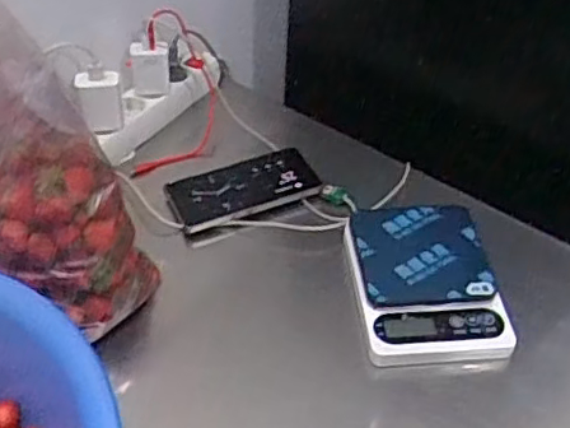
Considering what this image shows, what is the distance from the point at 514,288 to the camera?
755mm

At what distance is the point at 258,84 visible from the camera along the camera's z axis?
3.446 feet

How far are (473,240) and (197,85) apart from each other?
1.315ft

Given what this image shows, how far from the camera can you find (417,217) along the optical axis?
2.596 ft

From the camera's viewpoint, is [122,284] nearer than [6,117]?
No

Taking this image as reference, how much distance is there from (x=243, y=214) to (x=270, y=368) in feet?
0.557

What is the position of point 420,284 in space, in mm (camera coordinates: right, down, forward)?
(132, 69, 734)

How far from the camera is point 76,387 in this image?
0.564 m

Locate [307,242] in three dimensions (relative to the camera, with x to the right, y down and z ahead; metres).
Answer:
(0.024, 0.031, 0.819)

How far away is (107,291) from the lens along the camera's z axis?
657mm

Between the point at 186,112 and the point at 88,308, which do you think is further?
the point at 186,112

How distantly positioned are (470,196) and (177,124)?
0.375m

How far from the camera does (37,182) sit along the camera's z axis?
0.615m

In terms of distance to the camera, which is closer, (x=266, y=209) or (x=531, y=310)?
(x=531, y=310)

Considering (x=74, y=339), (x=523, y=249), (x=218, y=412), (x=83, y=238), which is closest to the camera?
(x=74, y=339)

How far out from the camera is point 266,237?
81.9 cm

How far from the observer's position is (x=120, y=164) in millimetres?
891

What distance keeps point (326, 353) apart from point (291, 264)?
0.362ft

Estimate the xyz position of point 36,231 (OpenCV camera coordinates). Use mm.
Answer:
(-204, 14, 611)

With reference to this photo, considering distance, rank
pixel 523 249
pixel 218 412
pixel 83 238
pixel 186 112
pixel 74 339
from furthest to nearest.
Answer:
1. pixel 186 112
2. pixel 523 249
3. pixel 218 412
4. pixel 83 238
5. pixel 74 339

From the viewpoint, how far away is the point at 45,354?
59.4cm

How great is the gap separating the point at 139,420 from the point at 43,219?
0.664ft

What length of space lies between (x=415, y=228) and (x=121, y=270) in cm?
30.7
